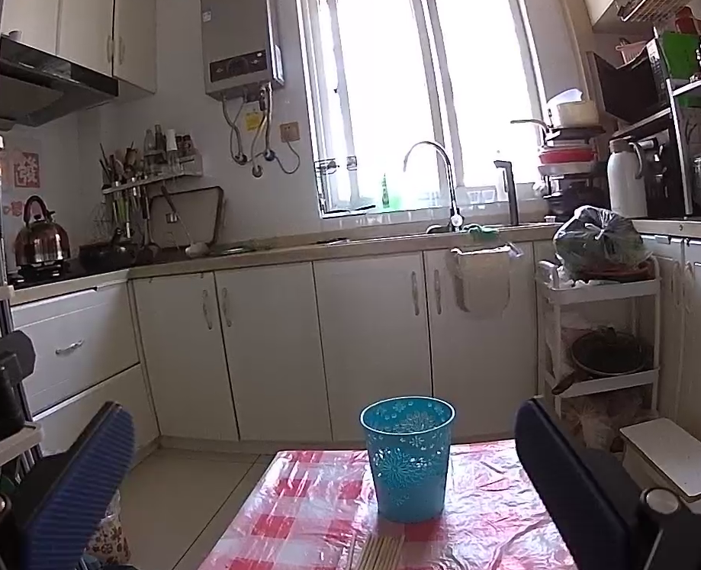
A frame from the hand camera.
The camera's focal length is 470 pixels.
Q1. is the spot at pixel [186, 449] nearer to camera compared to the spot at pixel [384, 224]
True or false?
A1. true

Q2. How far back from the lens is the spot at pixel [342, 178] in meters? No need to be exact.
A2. 2.1

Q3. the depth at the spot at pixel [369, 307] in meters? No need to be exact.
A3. 1.6

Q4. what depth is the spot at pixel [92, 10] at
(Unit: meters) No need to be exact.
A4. 1.5

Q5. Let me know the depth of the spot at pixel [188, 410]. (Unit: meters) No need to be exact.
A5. 1.7

